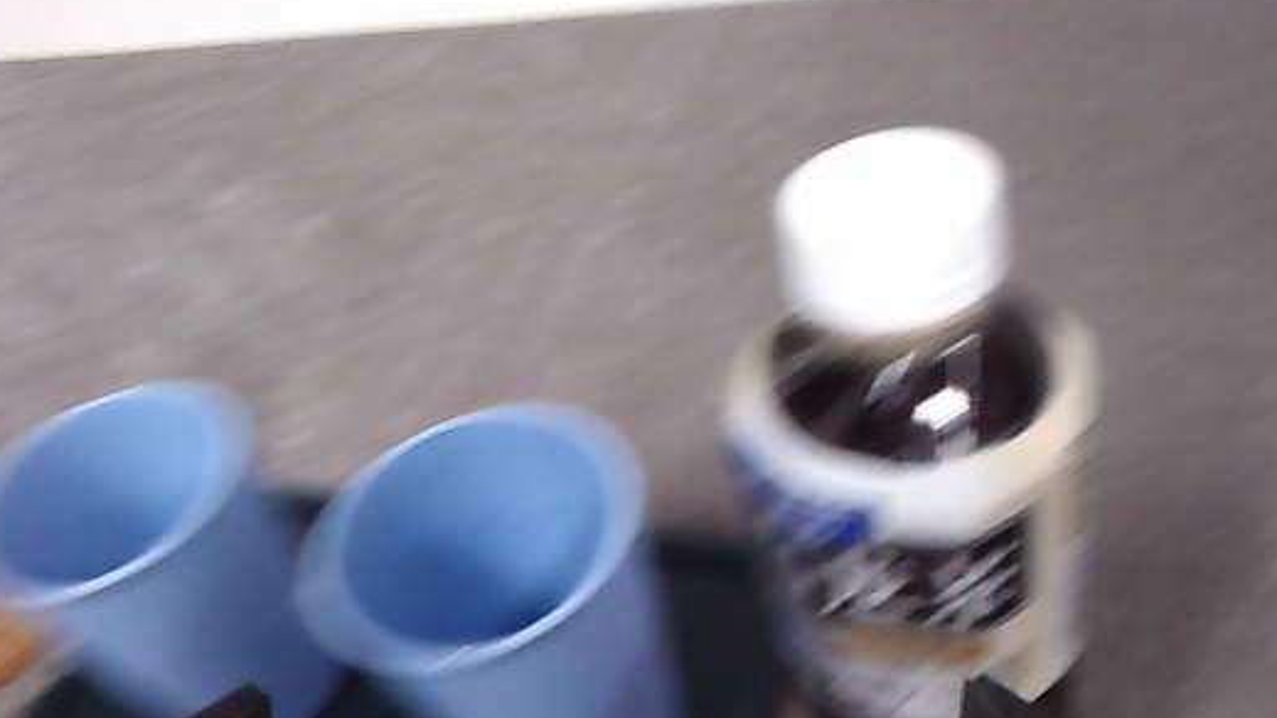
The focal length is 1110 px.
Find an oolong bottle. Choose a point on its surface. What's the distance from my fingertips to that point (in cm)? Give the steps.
Where the fingertips would meet: at (623, 717), depth ≈ 12.3 cm
Oolong bottle: at (914, 505), depth ≈ 17.8 cm
Forward = object depth − fingertip depth = 17.8 − 12.3 = 5.5 cm
Right of the fingertips ≈ 4.7 cm
Down from the fingertips ≈ -2.1 cm
Straight-line distance = √(forward² + right² + down²) = √(5.5² + 4.7² + (-2.1)²) = 7.5 cm
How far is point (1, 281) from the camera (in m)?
0.643
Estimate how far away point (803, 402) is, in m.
0.185
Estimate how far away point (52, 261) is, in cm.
64.6
